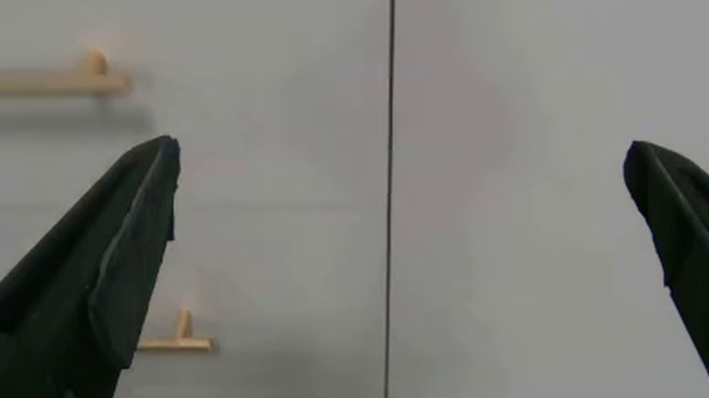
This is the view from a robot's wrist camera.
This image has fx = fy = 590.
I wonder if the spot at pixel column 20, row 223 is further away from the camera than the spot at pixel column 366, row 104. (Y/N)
Y.
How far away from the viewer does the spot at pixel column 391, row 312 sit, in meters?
0.527m.
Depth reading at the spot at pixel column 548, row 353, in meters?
0.583m.
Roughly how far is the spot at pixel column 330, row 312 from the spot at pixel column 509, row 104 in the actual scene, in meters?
0.247m.
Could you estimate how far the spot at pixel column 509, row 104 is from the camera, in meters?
0.365m.
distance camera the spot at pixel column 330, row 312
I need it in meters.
0.518m.
